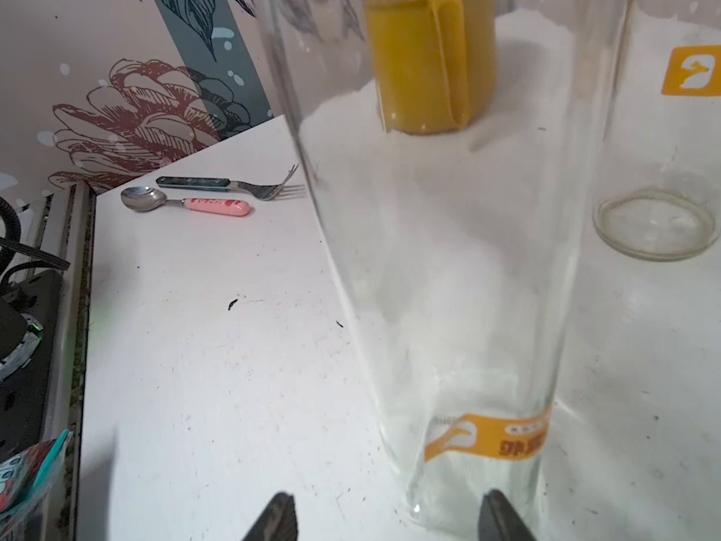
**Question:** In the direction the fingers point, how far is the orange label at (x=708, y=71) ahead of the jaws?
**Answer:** Something like 130 millimetres.

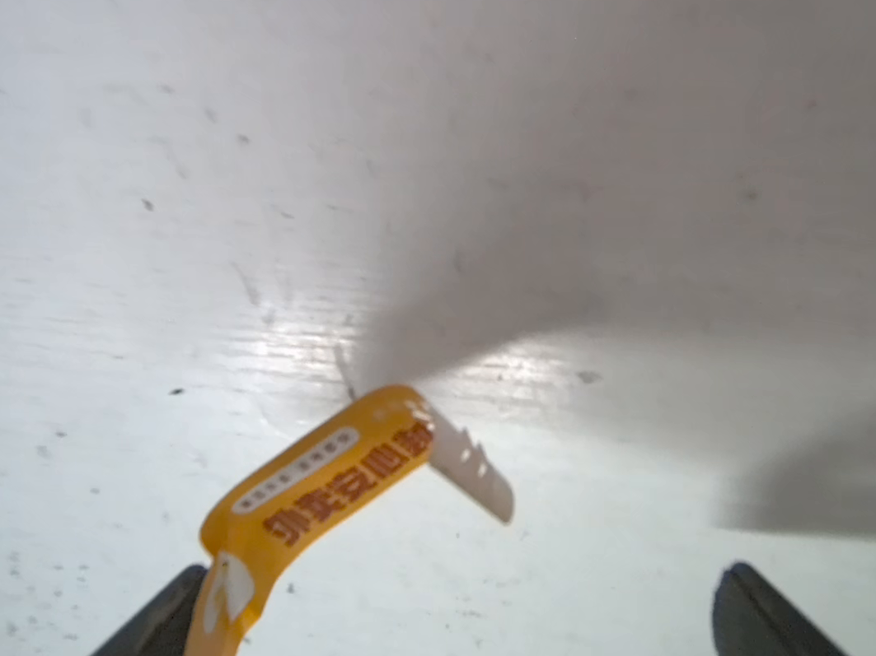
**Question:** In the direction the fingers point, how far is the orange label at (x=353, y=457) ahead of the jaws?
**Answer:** Something like 9 millimetres.

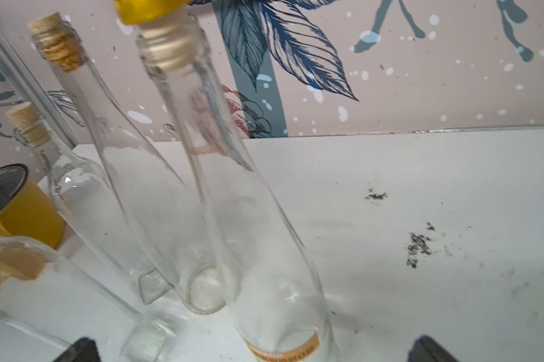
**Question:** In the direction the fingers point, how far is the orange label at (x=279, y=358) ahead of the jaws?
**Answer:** Something like 91 millimetres.

